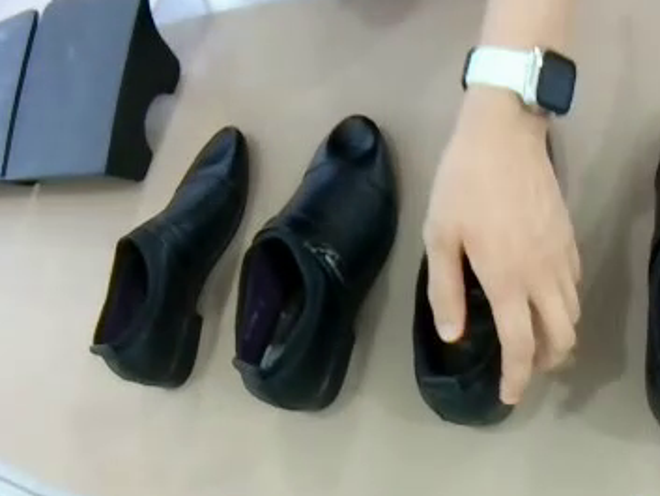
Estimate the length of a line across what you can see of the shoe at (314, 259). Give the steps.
Real size ≈ 10.4 cm
Edge pixels: (255, 238), (373, 280)
Size in pixels = √((373 − 255)² + (280 − 238)²) = 125 px
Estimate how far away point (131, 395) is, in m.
0.643
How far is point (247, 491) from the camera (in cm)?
56.9
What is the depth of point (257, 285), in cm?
52.9
